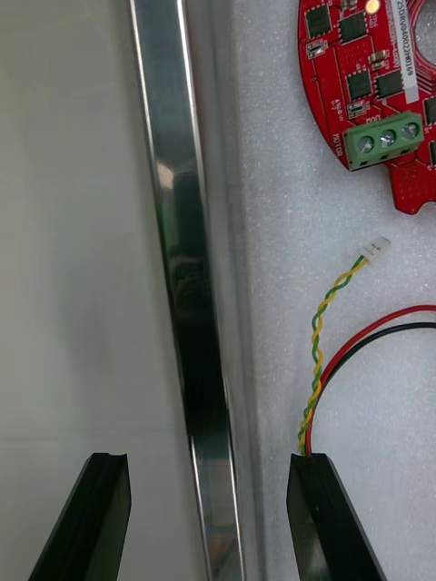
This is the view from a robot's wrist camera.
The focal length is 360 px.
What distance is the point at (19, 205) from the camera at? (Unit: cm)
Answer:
11.1
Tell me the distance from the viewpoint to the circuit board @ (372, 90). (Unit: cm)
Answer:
9.4
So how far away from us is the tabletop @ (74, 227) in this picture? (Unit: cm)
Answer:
11.2
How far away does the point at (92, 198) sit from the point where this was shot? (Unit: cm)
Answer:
11.0
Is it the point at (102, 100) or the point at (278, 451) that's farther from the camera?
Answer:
point at (278, 451)
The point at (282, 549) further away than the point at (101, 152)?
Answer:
yep
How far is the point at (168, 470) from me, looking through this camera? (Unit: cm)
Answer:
13.6
